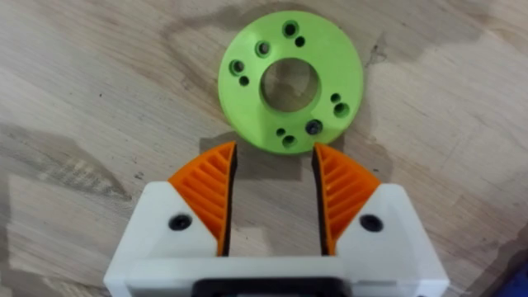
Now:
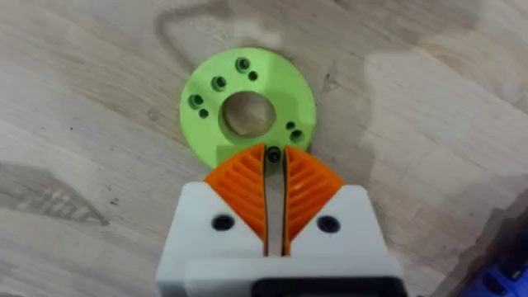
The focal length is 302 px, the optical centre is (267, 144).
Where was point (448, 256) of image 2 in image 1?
[487, 249]
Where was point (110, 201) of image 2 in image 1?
[135, 175]
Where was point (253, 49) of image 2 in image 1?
[302, 13]
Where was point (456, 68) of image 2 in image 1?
[513, 44]
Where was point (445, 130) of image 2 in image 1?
[496, 112]
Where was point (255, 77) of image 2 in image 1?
[302, 43]
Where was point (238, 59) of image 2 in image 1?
[285, 23]
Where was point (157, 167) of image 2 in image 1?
[188, 140]
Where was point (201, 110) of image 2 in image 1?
[242, 78]
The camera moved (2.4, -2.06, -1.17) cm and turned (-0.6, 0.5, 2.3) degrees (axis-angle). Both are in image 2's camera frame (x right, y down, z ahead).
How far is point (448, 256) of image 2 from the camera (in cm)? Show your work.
Match in image 1: (487, 249)
Lens distortion: small
Corrected for the turn = (487, 249) rotated by (0.6, -0.5, -2.3) degrees = (486, 236)
Disparity in x = 486 - 448 = 38 px
Pixels from centre = 486 - 267 = 219 px
Depth = (focal length * move right - pixels from centre * move ahead) / disparity = (302 * 2.4 - 219 * (-1.17)) / 38 = (724.8 - (-256.23)) / 38 = 981.03 / 38 = 25.8 cm
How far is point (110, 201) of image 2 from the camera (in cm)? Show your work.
Match in image 1: (135, 175)
Lens distortion: small
Corrected for the turn = (135, 175) rotated by (0.6, -0.5, -2.3) degrees = (133, 177)
Disparity in y = 177 - 201 = -24 px
Pixels from centre = 177 - 144 = 33 px
Depth = (focal length * move down - pixels from centre * move ahead) / disparity = (302 * (-2.06) - 33 * (-1.17)) / (-24) = (-622.12 - (-38.61)) / (-24) = -583.51 / (-24) = 24.3 cm
